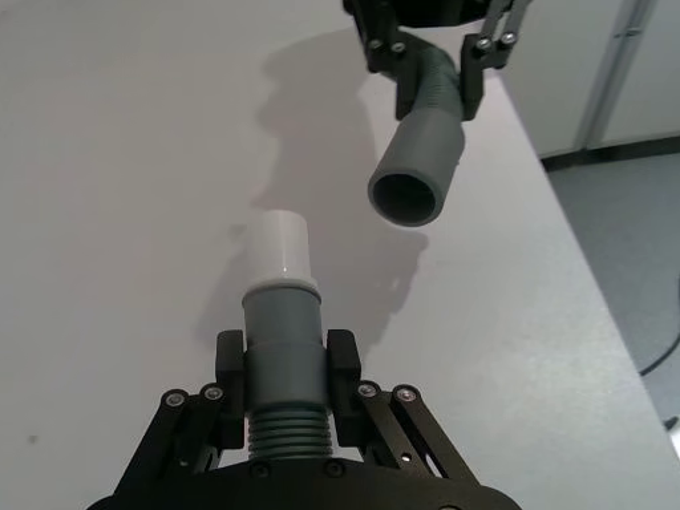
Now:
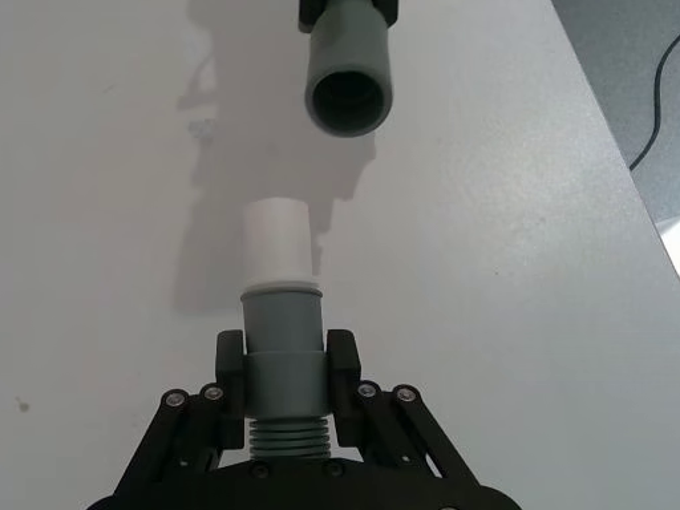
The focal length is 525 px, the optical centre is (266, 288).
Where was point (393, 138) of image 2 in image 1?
[397, 257]
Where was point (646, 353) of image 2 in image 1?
[612, 460]
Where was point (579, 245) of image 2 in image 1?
[553, 358]
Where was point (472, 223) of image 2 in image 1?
[458, 330]
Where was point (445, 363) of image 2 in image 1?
hidden
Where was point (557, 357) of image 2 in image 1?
[526, 452]
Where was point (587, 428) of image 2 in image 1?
out of view
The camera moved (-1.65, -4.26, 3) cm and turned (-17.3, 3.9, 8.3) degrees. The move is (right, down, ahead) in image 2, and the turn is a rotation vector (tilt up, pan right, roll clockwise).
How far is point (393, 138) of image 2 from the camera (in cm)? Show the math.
Same point in image 1: (397, 257)
Lens distortion: small
Corrected for the turn = (397, 257) rotated by (17.3, -3.9, -8.3) degrees = (349, 74)
Parallax in y = 74 - 138 = -64 px
Pixels from centre = 74 - 288 = -214 px
Depth = (focal length * move down - pixels from centre * move ahead) / parallax = (525 * (-4.26) - (-214) * 3) / (-64) = (-2236.5 - (-642)) / (-64) = -1594.5 / (-64) = 24.9 cm
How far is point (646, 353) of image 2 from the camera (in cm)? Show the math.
Same point in image 1: (612, 460)
Lens distortion: small
Corrected for the turn = (612, 460) rotated by (17.3, -3.9, -8.3) degrees = (560, 248)
Parallax in y = 248 - 353 = -105 px
Pixels from centre = 248 - 288 = -40 px
Depth = (focal length * move down - pixels from centre * move ahead) / parallax = (525 * (-4.26) - (-40) * 3) / (-105) = (-2236.5 - (-120)) / (-105) = -2116.5 / (-105) = 20.2 cm
